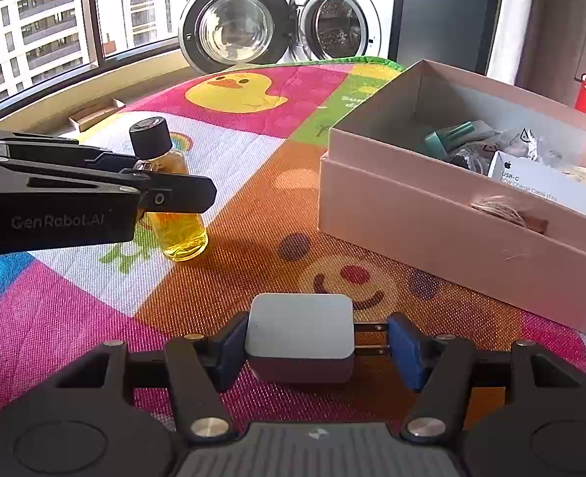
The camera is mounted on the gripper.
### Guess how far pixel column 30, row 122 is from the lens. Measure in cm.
roughly 150.8 centimetres

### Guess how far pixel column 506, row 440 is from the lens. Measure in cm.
roughly 4.6 centimetres

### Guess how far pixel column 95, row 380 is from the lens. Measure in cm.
roughly 7.7 centimetres

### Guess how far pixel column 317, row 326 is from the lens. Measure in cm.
roughly 12.2 centimetres

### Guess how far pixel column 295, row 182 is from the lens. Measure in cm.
roughly 26.7 centimetres

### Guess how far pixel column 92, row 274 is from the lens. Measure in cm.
roughly 19.9 centimetres

